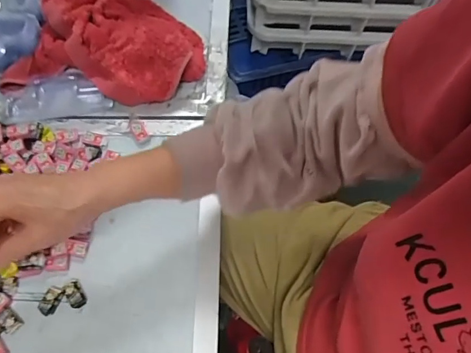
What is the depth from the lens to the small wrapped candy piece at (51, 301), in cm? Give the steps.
Edges: (61, 287), (43, 315)
Actual span parallel to the image plane ~ 3.4 cm
Span in pixels = sqrt((61 - 43)**2 + (315 - 287)**2) = 33 px
Focal length ~ 400 px
Depth = focal length * actual span / span in pixels = 400 * 3.4 / 33 = 41.2 cm
